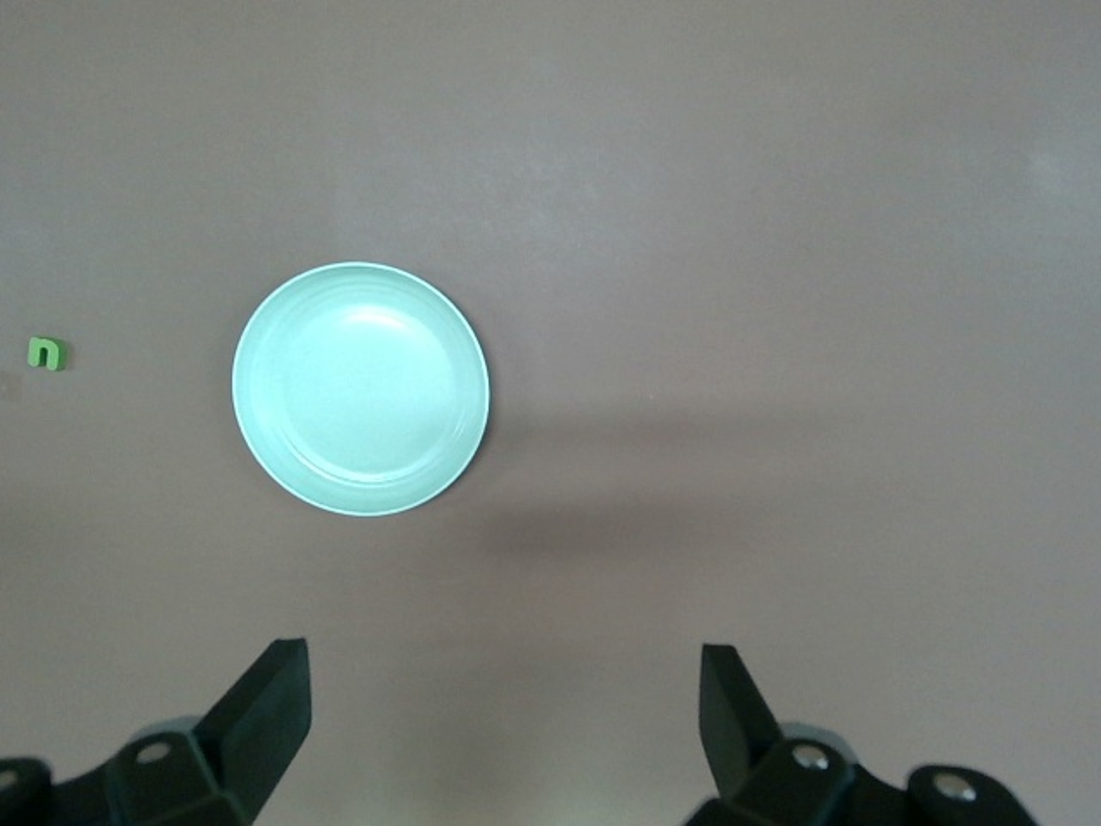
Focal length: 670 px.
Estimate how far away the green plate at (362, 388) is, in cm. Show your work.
Actual span ~ 19.8 cm
Opposite edges: (233, 388), (489, 388)
Span in the image = 489 - 233 = 256 px
Depth = focal length * actual span / span in the image = 670 * 19.8 / 256 = 51.8 cm
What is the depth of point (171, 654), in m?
0.576
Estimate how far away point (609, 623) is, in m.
0.574
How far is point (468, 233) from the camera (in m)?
0.518
